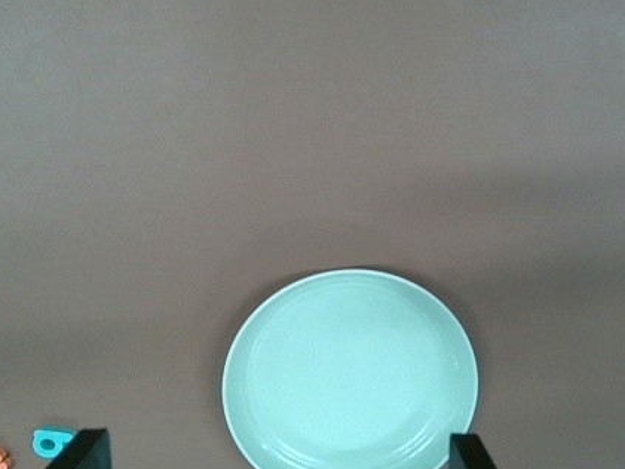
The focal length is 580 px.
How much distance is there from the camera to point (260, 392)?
0.459 meters

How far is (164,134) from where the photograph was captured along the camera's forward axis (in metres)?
0.422

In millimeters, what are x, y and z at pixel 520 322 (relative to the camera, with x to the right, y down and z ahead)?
(167, 71, 457)

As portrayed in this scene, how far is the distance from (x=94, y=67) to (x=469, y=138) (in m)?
0.277

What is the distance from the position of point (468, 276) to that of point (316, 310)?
0.122 m

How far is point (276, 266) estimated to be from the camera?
17.49 inches

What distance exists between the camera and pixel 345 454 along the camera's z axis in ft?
1.559

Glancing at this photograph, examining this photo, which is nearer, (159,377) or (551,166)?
(551,166)

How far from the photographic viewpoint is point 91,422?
0.471 metres

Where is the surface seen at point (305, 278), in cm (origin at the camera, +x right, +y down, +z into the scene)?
(-0.6, 3.4, 44.7)

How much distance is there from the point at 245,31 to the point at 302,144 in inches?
3.49

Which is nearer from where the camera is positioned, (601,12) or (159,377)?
(601,12)

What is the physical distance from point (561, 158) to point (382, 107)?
0.142 meters

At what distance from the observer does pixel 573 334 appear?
0.460 meters

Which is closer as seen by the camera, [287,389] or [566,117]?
[566,117]

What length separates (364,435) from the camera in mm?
473

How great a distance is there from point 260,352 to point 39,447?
0.200 meters

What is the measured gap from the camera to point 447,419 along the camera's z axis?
458mm

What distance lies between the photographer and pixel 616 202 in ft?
1.435

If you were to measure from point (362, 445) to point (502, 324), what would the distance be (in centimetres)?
15.3

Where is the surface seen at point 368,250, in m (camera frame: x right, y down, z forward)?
(0.044, 0.012, 0.443)
